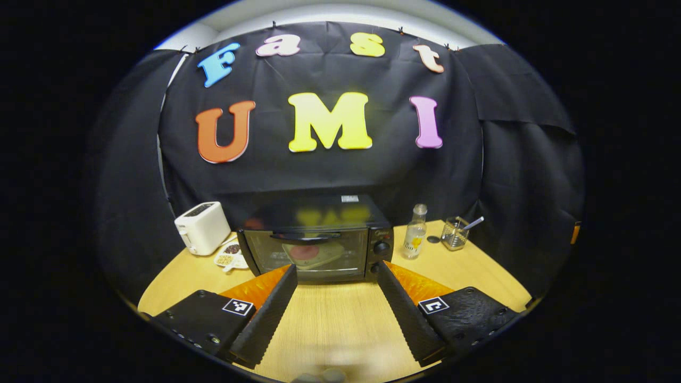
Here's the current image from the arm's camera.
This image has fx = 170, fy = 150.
Hey, which is nearer the camera, the white toaster at <202, 227> or the black electric oven at <316, 239>? -> That's the black electric oven.
what depth is the spoon at <474, 223> at -> The camera is 15.7 inches from the spoon at <474, 223>.
Depth ordering question: the spot at <301, 293> in front of the spot at <202, 236> relative to the camera? (yes/no) -> yes
